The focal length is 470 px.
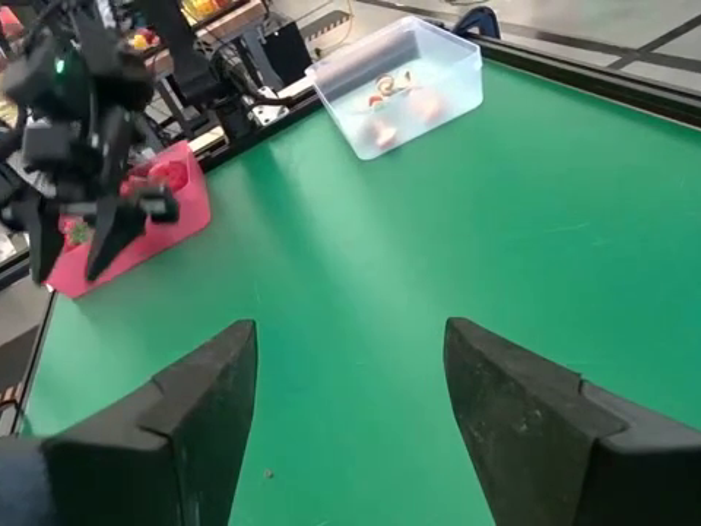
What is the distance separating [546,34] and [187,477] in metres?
3.393

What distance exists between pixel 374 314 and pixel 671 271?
0.718 ft

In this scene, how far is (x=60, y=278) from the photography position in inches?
24.75

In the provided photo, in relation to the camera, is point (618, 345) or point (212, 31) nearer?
point (618, 345)

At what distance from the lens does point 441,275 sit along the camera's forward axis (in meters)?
0.428

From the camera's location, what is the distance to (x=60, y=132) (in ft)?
1.326

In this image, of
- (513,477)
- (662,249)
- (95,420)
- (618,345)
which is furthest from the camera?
(662,249)

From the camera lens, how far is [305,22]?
4684mm

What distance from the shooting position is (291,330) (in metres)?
0.447

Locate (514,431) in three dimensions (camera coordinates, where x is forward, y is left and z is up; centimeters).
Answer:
(8.0, -2.7, -2.7)

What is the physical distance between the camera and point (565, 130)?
1.685 ft

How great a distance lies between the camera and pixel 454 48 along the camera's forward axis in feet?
2.083

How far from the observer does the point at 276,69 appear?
2608 millimetres

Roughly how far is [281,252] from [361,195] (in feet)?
0.383

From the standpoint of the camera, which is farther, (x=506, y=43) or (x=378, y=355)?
(x=506, y=43)

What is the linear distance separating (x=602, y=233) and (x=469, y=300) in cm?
11.7

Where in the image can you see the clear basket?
(456, 88)

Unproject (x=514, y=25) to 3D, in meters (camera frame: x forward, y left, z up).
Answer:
(3.209, -1.067, 1.555)
